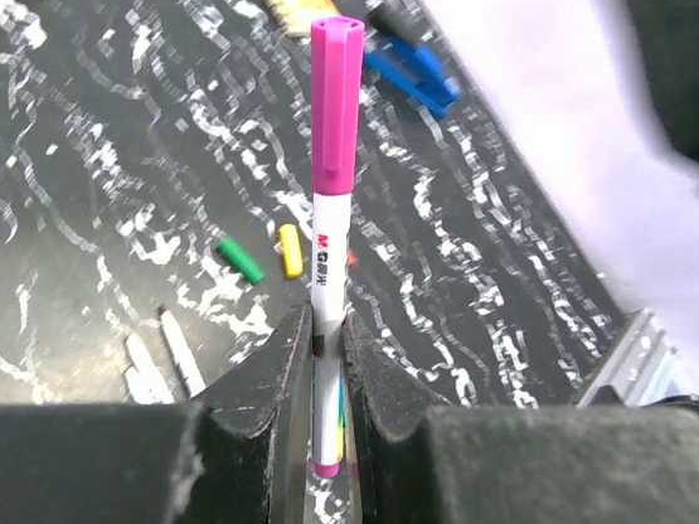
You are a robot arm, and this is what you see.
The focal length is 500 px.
- What's the range from the camera to the magenta-purple cap @ [336, 105]? Round it.
- Approximately 12 cm.
- Measured from the camera, is the white pen @ [331, 261] farther than point [286, 210]? Write 1 for yes and 0 for no.
- 0
- Compute the depth of point [597, 360] in camera coordinates. Round it.
- Point [597, 360] sits about 60 cm away.
- What's the depth to point [265, 399]? Round it.
- 8 cm or so.
- Please give distance of the white pen @ [331, 261] from point [597, 360]. Round it.
- Approximately 57 cm.
- What's the depth to point [401, 216]? Round it.
- Approximately 51 cm.
